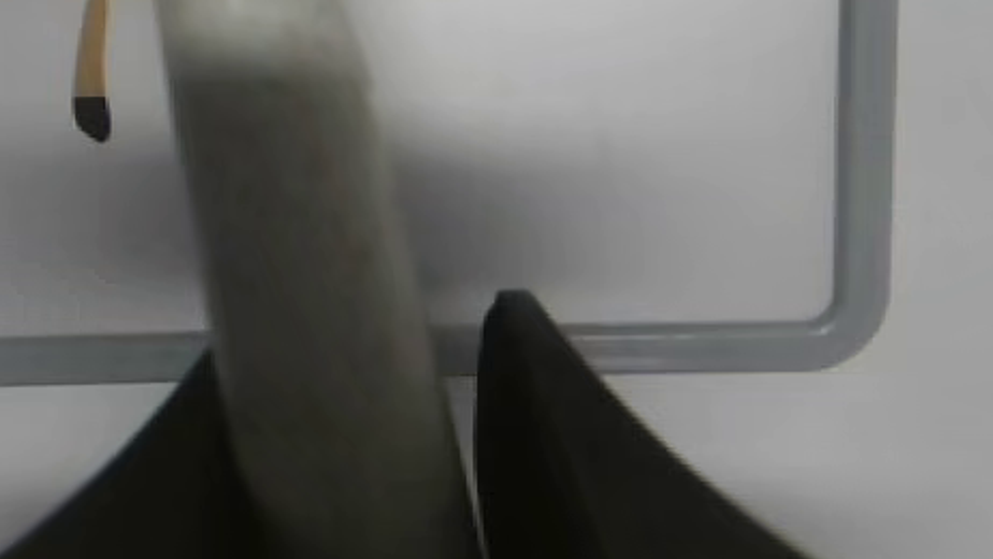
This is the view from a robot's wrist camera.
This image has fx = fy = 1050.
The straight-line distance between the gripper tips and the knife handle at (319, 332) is 3.7 centimeters.
